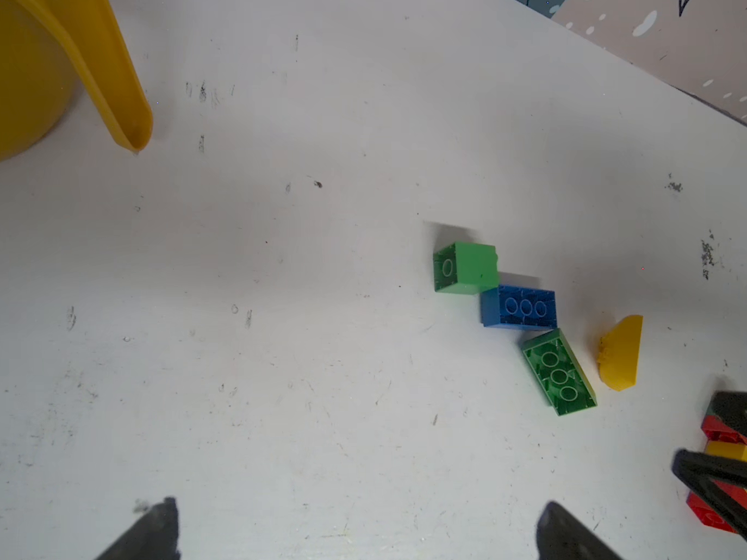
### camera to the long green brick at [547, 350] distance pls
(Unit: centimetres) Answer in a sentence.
Looking through the camera, the long green brick at [547, 350] is about 31 centimetres away.

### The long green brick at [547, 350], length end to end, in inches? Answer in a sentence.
Measured end to end, the long green brick at [547, 350] is approximately 3 inches.

